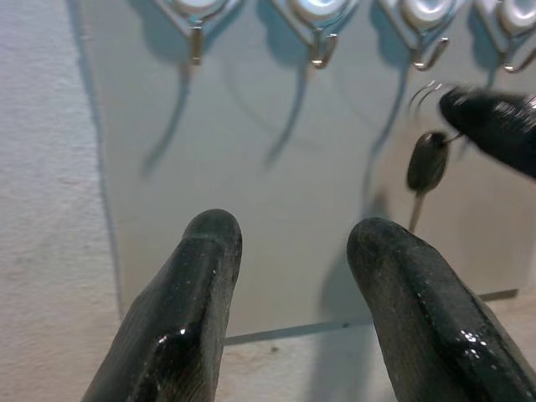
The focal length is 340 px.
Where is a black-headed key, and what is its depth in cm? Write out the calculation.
Position in the image: (427, 162)
Opposite edges: (406, 175), (438, 184)
Apparent span = √((438 - 406)² + (184 - 175)²) = 33 px
Actual span ≈ 1.8 cm
Distance from the camera = focal length · actual span / apparent span = 340 · 1.8 / 33 = 18.5 cm
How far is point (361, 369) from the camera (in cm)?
27.3
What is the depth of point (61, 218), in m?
0.18
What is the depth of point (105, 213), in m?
0.19
